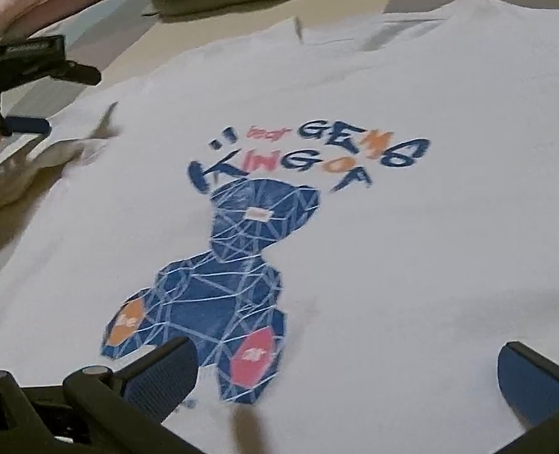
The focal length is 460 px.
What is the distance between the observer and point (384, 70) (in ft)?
0.943

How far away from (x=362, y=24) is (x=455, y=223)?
9.07 inches

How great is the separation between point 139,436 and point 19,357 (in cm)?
21.9

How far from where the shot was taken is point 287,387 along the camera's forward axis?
0.169 metres

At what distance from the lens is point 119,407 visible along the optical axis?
7.9 centimetres

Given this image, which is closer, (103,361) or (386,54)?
(103,361)

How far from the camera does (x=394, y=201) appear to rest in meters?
0.209

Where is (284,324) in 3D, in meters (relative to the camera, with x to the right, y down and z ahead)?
(0.001, 0.040, 0.189)

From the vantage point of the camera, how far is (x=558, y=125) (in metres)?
0.199

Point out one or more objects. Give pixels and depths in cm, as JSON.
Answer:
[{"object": "white sweatshirt", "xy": [429, 194], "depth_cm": 20.3}]

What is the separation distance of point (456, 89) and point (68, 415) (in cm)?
24.9

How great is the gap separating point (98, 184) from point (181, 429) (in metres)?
0.213

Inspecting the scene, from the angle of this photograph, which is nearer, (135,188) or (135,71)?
(135,188)

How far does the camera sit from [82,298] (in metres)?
0.251

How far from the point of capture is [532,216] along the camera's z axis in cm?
17.2

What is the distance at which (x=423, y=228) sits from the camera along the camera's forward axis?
0.192 m

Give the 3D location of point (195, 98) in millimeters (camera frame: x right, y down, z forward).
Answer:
(-69, -102, 361)

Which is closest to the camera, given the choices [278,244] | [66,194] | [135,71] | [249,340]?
[249,340]
